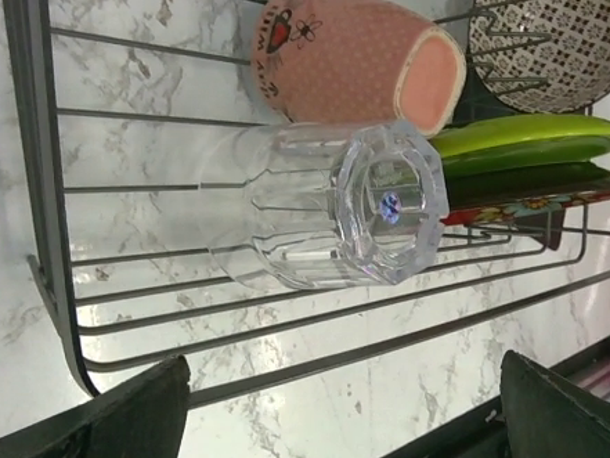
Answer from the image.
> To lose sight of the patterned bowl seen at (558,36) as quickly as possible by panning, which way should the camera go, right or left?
left
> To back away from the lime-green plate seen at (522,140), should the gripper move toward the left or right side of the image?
left
